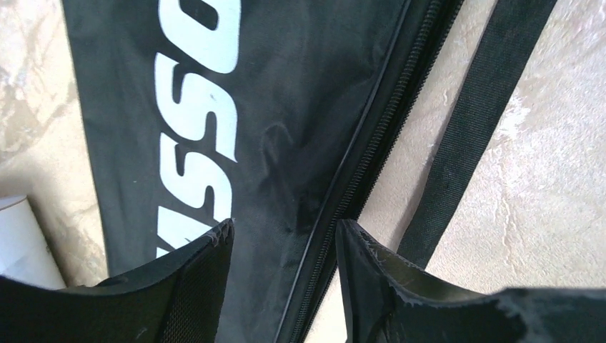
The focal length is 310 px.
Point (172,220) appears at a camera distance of 18.9 cm.
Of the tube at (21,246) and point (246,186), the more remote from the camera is the tube at (21,246).
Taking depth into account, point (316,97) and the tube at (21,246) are 22.2 cm apart.
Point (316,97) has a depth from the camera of 14.0 cm.
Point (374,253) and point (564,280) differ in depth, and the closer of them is point (374,253).
